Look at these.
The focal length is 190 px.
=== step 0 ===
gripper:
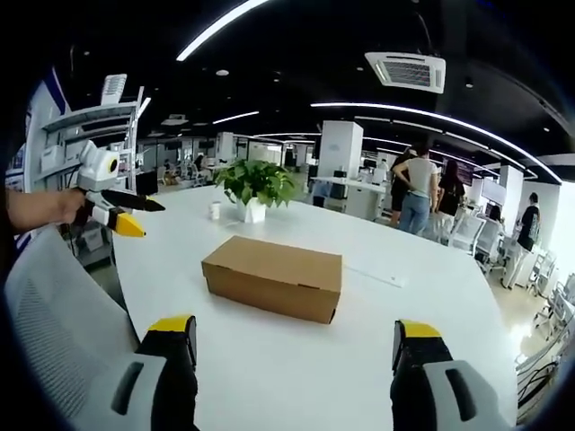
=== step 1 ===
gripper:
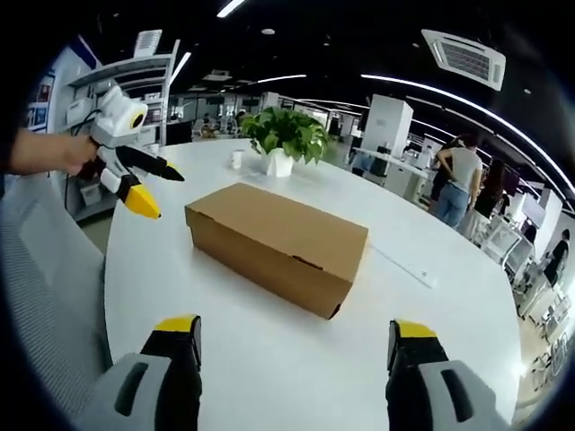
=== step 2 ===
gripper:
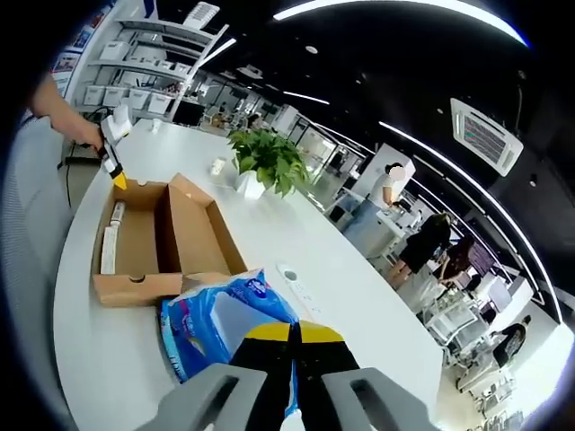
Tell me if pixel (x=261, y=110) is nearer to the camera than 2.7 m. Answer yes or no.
No.
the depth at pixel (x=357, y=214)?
About 2.68 m.
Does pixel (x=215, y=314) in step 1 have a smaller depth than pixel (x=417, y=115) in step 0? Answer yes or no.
Yes.
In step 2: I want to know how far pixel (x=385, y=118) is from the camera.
About 3.65 m.
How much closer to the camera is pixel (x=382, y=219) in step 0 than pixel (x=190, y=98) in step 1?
1.56 m.
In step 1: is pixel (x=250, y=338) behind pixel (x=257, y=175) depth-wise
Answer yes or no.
No.
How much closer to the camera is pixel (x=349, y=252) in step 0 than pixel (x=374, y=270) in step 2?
0.23 m.
